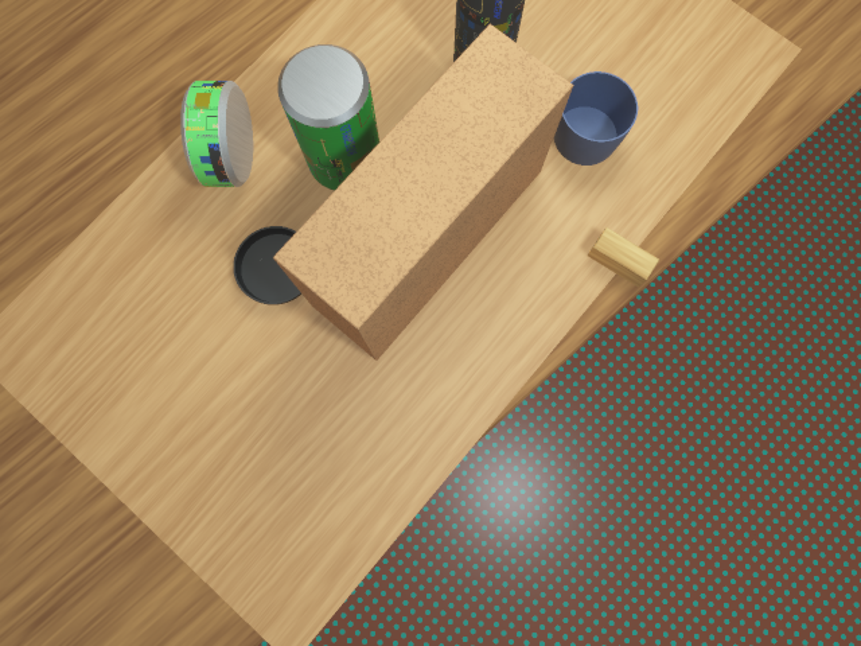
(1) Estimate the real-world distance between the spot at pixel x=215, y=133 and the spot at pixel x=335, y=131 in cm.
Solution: 10.2 cm
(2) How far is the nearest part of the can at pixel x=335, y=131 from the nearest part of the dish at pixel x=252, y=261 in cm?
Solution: 4.9 cm
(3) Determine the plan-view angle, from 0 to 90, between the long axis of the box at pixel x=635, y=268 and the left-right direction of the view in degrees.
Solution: 34°
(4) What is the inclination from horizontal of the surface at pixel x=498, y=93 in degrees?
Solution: 0°
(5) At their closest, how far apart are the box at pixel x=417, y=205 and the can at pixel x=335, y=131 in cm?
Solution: 3.6 cm
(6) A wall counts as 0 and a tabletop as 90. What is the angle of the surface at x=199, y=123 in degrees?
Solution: 74°
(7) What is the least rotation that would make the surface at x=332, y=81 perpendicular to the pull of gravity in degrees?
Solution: 0°
